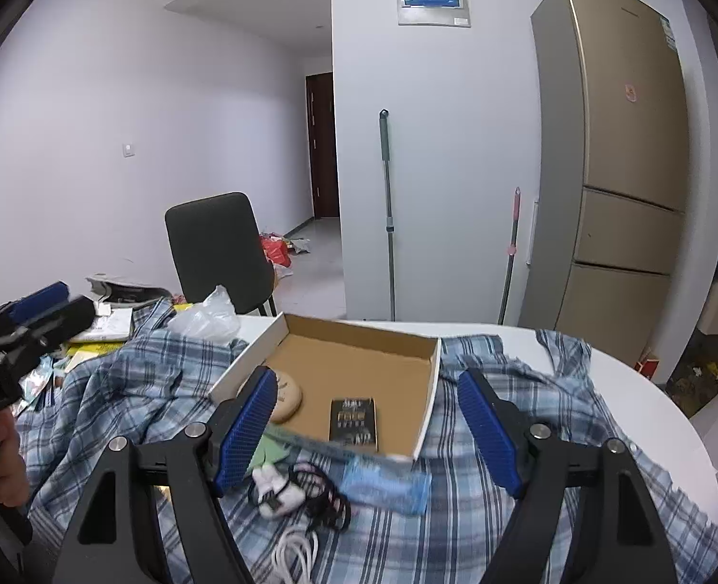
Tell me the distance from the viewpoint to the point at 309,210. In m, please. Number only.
4.082

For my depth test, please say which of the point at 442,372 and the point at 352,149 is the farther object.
point at 352,149

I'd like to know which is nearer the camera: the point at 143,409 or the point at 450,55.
point at 143,409

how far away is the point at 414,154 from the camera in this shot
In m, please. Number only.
1.199

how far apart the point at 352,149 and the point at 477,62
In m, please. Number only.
0.728

